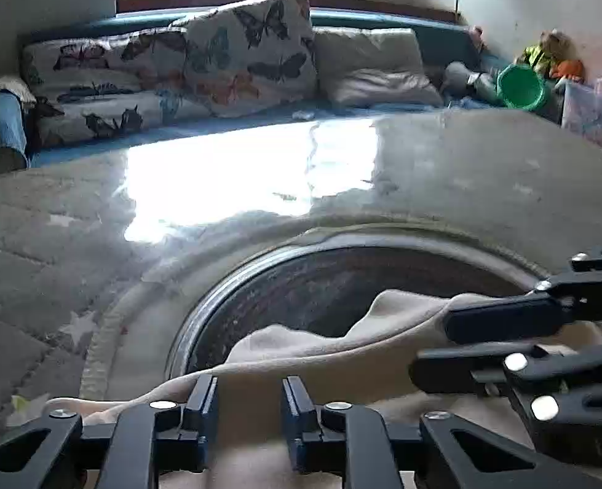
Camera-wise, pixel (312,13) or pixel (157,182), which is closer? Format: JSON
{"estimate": "pixel (157,182)"}

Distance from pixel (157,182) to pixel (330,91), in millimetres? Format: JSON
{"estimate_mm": 1588}

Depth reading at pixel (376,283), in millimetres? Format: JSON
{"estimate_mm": 270}

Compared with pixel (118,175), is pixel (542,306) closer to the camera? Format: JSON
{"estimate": true}

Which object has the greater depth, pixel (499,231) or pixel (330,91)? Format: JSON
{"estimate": "pixel (330,91)"}

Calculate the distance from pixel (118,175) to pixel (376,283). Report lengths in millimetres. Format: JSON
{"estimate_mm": 238}

